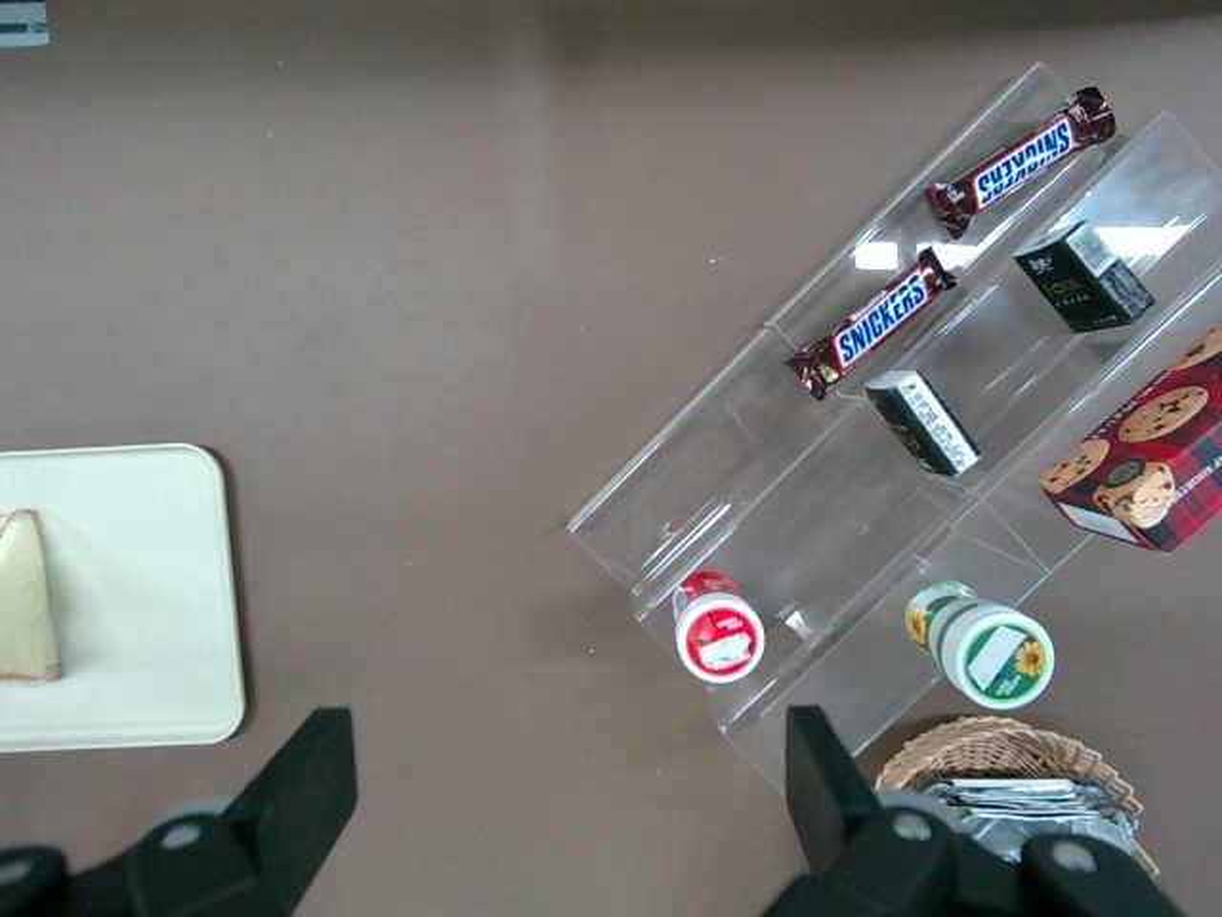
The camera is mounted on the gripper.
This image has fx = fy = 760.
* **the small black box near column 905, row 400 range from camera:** 46 centimetres.
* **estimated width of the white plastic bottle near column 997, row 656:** 5 centimetres.
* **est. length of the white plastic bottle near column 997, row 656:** 9 centimetres.
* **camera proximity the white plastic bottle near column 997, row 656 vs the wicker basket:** The white plastic bottle.
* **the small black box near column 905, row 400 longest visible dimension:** 8 centimetres.
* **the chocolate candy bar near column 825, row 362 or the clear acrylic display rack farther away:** The clear acrylic display rack.
